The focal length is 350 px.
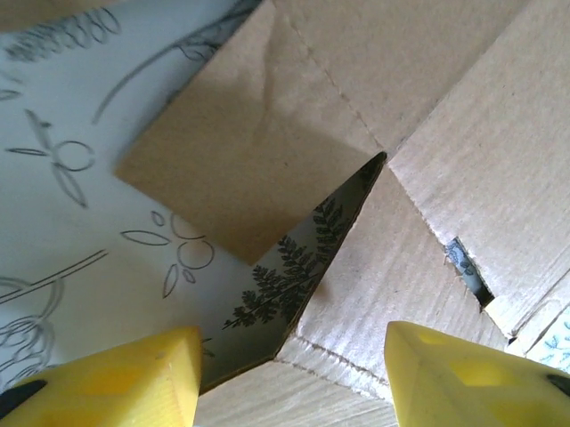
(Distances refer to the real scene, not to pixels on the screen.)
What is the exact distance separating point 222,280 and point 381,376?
91mm

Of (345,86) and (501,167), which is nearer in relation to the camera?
(345,86)

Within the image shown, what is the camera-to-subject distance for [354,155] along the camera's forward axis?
10.1 centimetres

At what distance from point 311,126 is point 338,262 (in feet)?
0.149

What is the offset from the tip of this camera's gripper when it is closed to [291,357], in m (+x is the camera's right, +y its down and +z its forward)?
(-0.001, 0.013, 0.021)

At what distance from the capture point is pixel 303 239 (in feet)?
0.347

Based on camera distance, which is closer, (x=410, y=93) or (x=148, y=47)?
(x=148, y=47)

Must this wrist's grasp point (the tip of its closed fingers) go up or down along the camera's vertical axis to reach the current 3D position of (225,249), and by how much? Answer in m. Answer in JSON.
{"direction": "up", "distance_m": 0.025}

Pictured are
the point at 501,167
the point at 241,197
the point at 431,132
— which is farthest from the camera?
the point at 501,167

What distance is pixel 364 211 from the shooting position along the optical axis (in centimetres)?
10.9

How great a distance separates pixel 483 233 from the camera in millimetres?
146

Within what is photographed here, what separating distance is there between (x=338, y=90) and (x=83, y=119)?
0.197 feet

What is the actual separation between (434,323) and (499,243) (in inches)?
1.83

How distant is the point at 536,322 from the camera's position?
207mm

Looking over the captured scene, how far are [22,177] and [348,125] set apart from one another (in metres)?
0.077

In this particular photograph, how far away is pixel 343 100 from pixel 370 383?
117 millimetres

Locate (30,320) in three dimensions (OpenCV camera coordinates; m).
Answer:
(-0.059, 0.025, 0.079)

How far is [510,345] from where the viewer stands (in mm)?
202

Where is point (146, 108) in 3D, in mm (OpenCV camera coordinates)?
(-30, -23, 73)

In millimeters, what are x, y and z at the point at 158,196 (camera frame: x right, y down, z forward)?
(-30, -4, 81)

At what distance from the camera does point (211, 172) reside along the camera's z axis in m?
0.084

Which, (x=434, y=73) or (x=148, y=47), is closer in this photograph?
(x=148, y=47)

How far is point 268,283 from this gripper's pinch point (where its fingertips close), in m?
0.020

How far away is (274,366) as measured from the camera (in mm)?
113

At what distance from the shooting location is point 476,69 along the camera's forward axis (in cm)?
11.0

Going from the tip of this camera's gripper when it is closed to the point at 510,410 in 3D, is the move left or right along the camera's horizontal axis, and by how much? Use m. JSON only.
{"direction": "right", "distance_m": 0.036}

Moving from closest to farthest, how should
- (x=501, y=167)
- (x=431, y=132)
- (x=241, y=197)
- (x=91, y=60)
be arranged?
(x=91, y=60) < (x=241, y=197) < (x=431, y=132) < (x=501, y=167)
